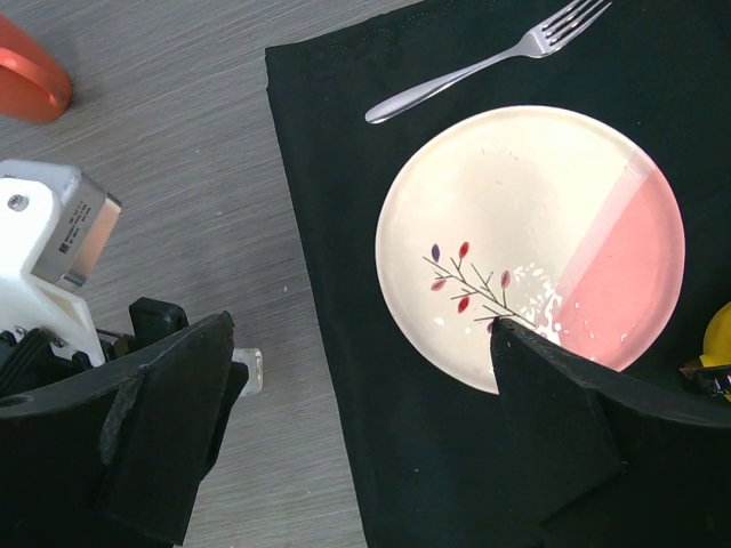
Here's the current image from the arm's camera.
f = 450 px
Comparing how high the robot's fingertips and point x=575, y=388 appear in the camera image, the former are higher.
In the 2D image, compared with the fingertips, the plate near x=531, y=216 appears higher.
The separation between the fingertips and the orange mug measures 37.7 centimeters.
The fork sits 32.6 centimeters from the gripper's fingertips.
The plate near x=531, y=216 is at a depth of 32.3 centimeters.
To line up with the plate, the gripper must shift right.
